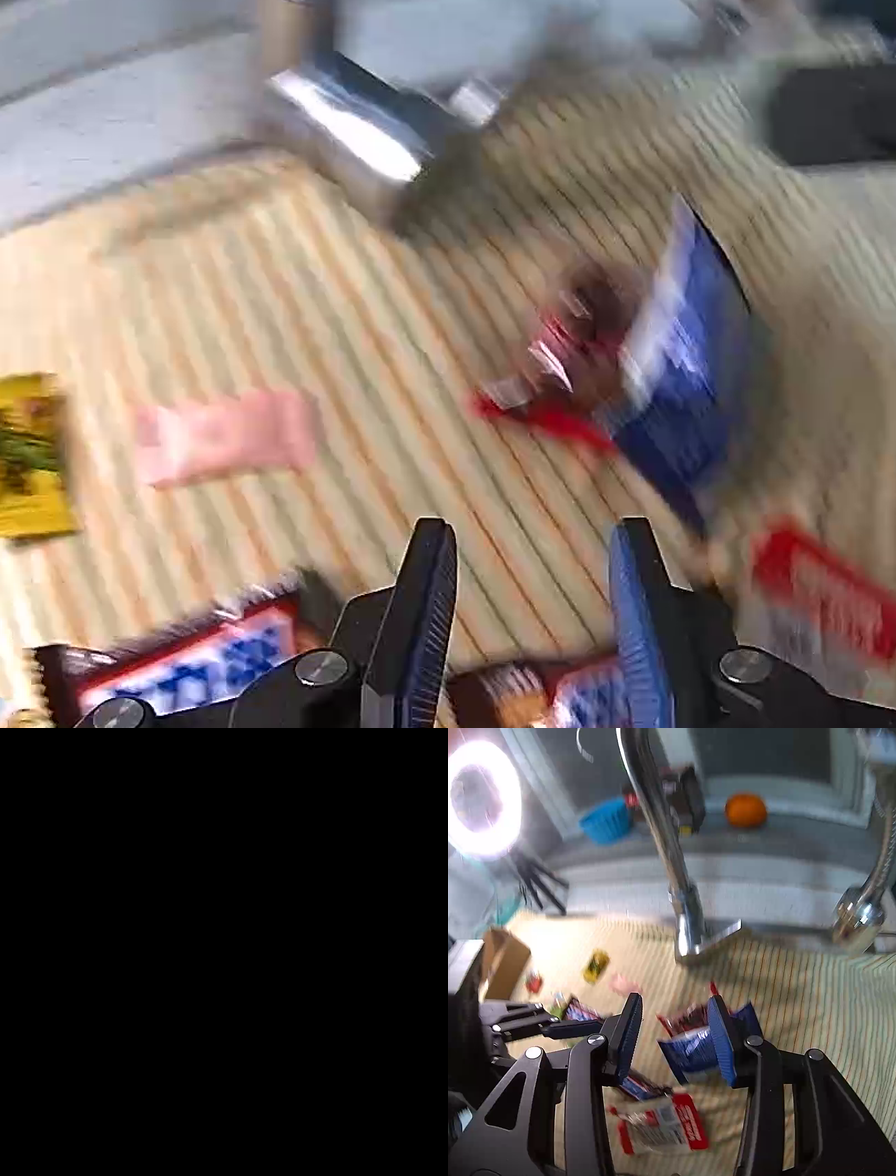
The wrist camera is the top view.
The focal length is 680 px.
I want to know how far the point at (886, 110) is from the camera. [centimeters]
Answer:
approximately 9 cm
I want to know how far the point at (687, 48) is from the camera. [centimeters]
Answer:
approximately 35 cm
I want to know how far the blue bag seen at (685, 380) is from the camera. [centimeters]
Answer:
approximately 18 cm
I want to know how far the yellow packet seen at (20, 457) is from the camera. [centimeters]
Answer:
approximately 16 cm
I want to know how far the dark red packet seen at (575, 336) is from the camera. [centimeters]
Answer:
approximately 19 cm
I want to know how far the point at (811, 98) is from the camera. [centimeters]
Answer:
approximately 10 cm
